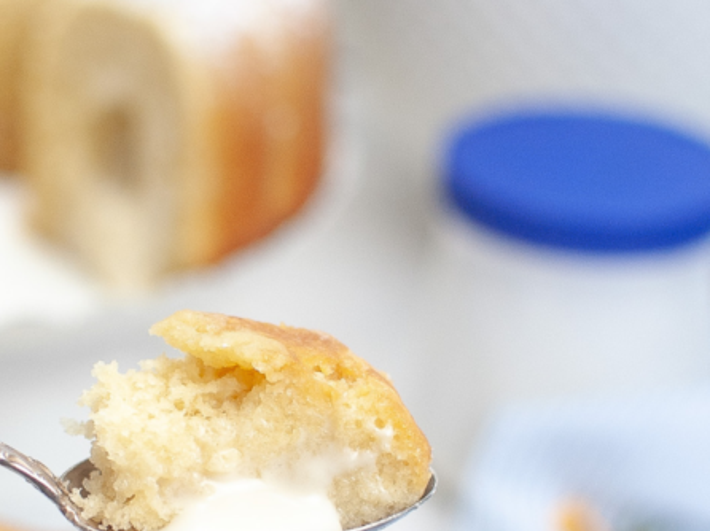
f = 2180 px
depth reading for the bite of cake on spoon: 34.4 centimetres
